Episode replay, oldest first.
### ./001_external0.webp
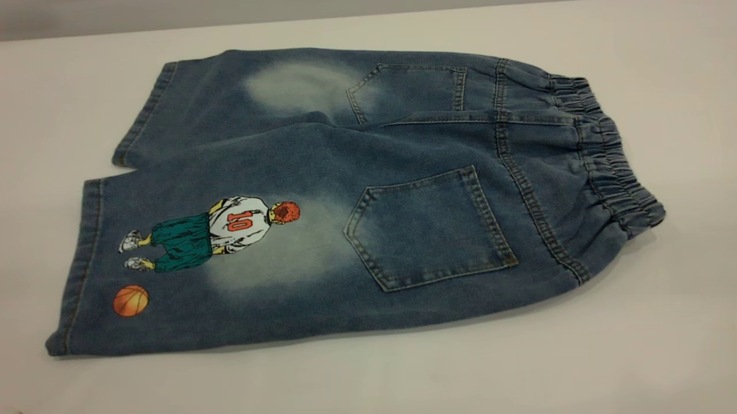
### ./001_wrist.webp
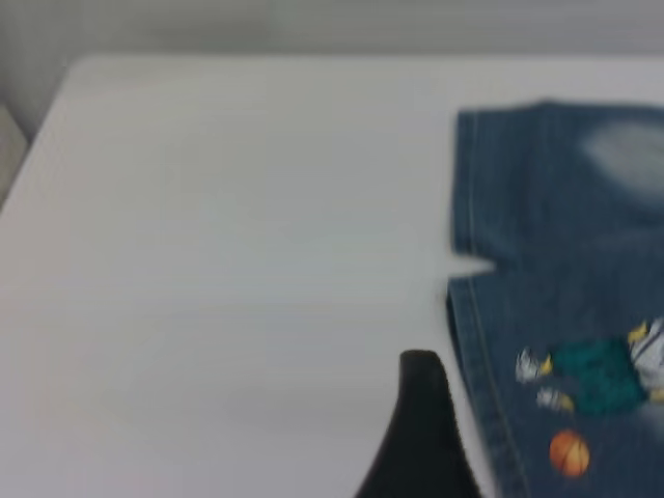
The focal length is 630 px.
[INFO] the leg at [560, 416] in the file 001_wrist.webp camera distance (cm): 45.5
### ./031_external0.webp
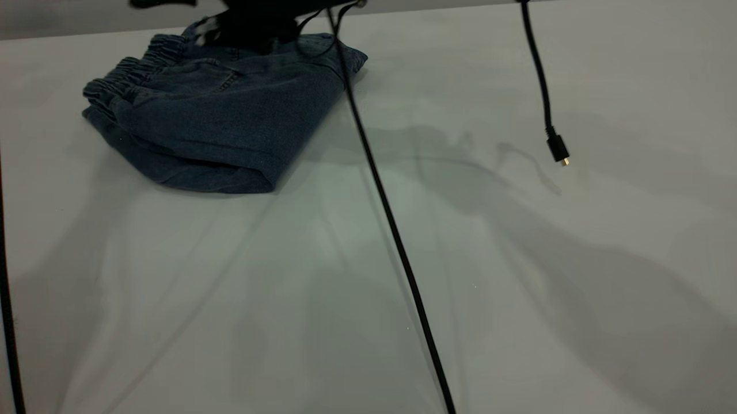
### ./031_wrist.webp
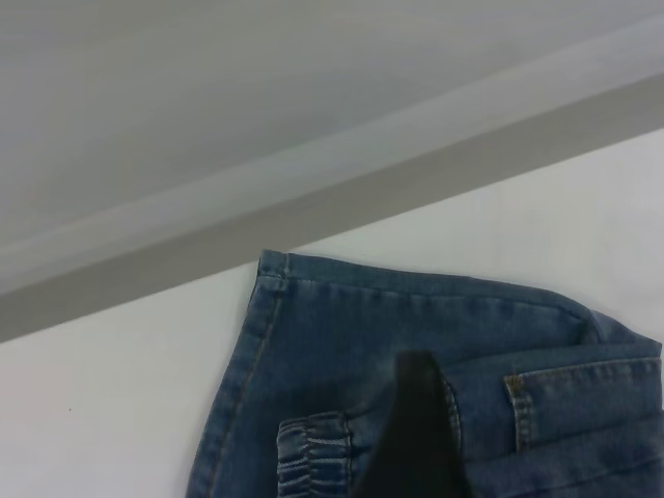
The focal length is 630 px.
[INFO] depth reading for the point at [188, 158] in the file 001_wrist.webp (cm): 63.9
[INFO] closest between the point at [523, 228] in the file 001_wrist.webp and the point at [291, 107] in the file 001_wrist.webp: point at [523, 228] in the file 001_wrist.webp
